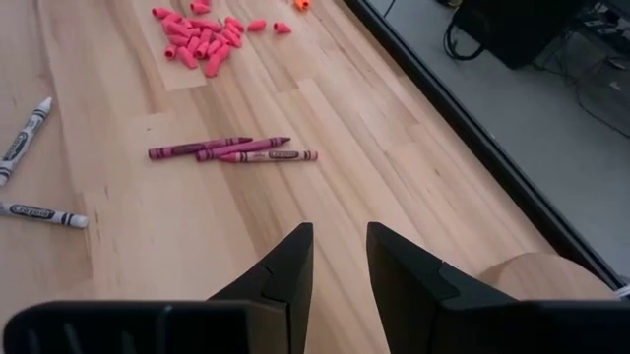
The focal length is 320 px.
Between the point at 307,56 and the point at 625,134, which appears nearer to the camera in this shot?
the point at 307,56

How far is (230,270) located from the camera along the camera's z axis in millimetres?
239

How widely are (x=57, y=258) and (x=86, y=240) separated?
0.063 ft

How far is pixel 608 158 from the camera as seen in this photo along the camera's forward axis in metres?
1.79

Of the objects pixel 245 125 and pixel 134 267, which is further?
pixel 245 125

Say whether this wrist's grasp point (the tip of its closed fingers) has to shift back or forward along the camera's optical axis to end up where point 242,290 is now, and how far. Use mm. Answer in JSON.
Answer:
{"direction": "back", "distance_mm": 48}

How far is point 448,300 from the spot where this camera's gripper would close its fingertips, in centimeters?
5.3

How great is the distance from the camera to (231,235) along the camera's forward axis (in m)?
0.25

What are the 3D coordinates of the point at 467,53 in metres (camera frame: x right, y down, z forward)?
(0.983, -0.807, 2.035)

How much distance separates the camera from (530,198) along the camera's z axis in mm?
331

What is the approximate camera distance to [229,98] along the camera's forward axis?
0.33 meters

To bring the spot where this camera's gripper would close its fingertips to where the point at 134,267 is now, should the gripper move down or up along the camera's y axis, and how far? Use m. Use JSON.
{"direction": "down", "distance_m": 0.045}

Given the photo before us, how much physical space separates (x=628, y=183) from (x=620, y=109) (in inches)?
27.77

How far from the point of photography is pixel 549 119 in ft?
6.14

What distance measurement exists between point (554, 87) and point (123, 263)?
2625 mm

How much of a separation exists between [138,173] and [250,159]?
0.09 metres

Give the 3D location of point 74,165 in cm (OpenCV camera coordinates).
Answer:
(-19.5, -1.1, 25.7)

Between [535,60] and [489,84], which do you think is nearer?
[489,84]

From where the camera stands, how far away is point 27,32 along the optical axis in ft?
1.06

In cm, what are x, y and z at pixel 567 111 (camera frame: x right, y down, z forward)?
(157.2, -41.9, 195.7)

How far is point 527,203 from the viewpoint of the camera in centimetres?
33.4

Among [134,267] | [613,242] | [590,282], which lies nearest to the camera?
[134,267]

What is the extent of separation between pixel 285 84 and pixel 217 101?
0.269 ft

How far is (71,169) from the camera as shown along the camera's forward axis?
0.25 metres

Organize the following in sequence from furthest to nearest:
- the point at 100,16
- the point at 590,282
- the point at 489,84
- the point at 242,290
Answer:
1. the point at 489,84
2. the point at 100,16
3. the point at 590,282
4. the point at 242,290

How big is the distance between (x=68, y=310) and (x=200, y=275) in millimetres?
213

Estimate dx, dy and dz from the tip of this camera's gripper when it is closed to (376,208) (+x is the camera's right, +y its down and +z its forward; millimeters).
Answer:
(48, 9, 189)
